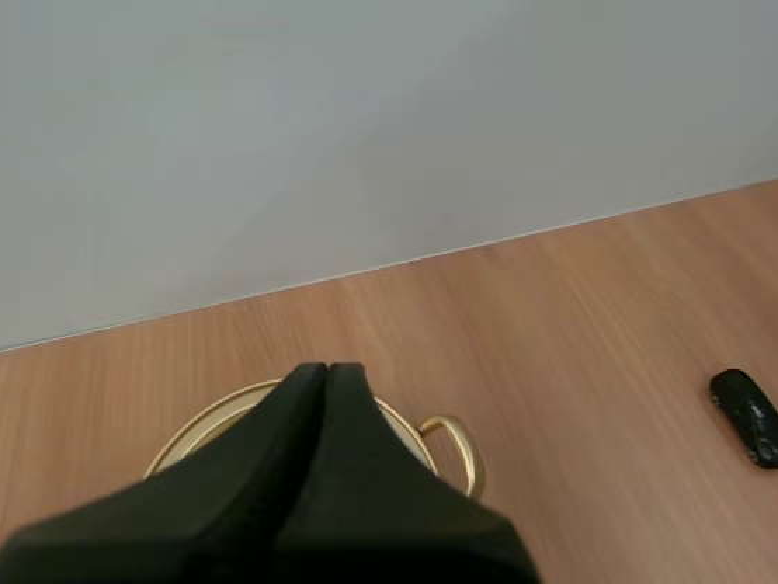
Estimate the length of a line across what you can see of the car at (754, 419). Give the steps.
Real size ~ 2.9 cm
Edges: (736, 432), (772, 407)
Size in the image = sqrt((772 - 736)**2 + (432 - 407)**2) = 44 px
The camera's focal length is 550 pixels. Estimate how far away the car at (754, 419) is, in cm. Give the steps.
Depth = focal length * real size / size in the image = 550 * 2.9 / 44 = 36.2 cm
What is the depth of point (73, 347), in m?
0.429
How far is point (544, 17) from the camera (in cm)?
33.3
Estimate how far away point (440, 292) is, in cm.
45.7
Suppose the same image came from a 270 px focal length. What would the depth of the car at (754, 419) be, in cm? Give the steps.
Depth = focal length * real size / size in the image = 270 * 2.9 / 44 = 17.8 cm
